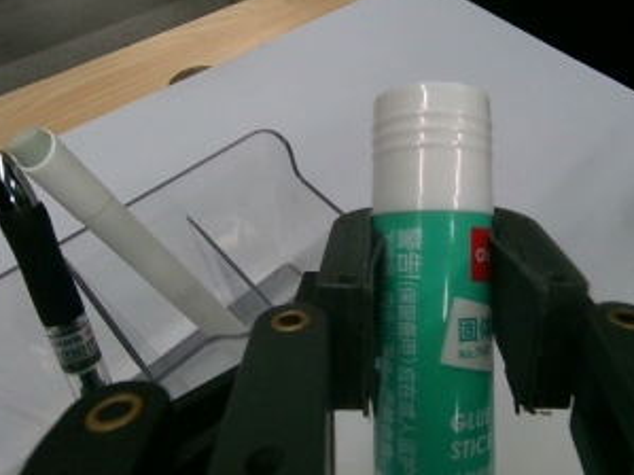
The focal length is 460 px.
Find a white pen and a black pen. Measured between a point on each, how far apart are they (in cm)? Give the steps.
White pen: at (113, 221), depth ≈ 14.5 cm
Black pen: at (45, 274), depth ≈ 13.8 cm
Gap across the image ≈ 2.3 cm
Depth gap = 14.5 - 13.8 = 0.7 cm
Distance = √(gap across the image² + depth gap²) = √(2.3² + 0.7²) = 2.4 cm
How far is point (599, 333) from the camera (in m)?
0.063
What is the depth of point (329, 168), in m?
0.310
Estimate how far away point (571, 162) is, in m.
0.329
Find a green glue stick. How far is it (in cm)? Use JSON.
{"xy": [431, 274], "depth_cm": 7.5}
